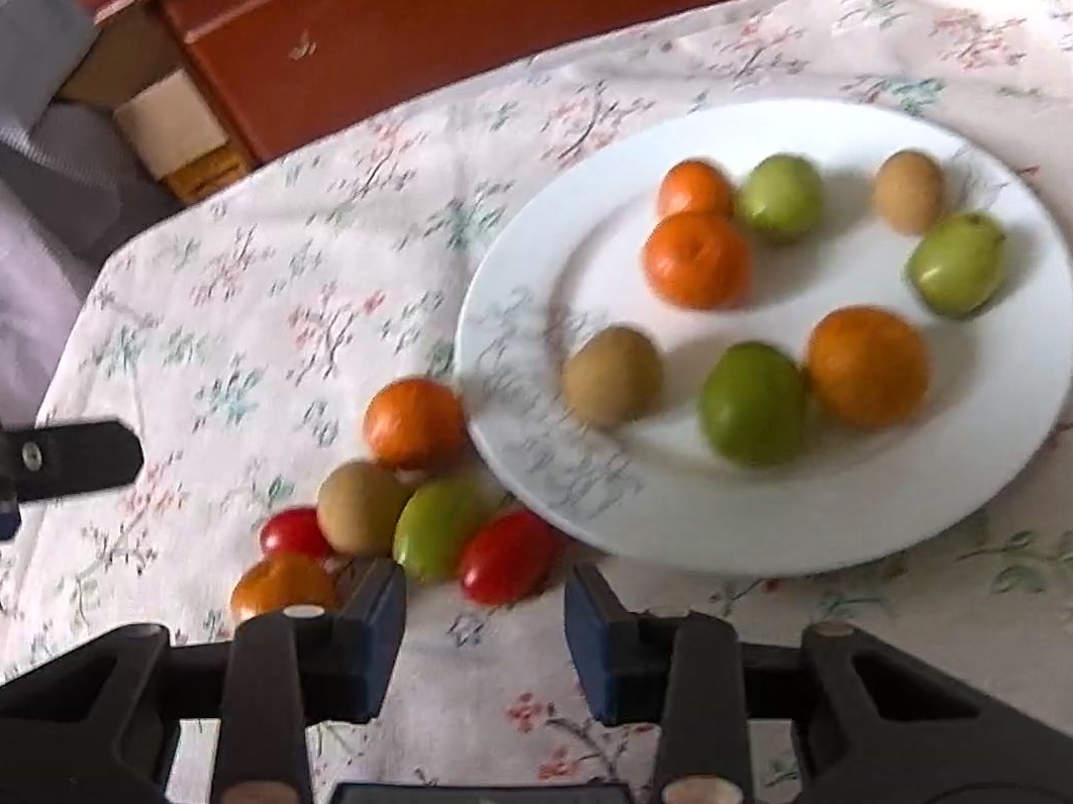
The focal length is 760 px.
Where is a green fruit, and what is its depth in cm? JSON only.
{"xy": [751, 404], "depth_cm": 18.3}
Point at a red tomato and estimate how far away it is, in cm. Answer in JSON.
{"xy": [509, 560], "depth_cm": 19.9}
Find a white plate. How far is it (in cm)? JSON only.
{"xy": [644, 491], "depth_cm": 19.9}
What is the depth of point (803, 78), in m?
0.297
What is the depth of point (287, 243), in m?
0.383
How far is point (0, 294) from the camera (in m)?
0.540
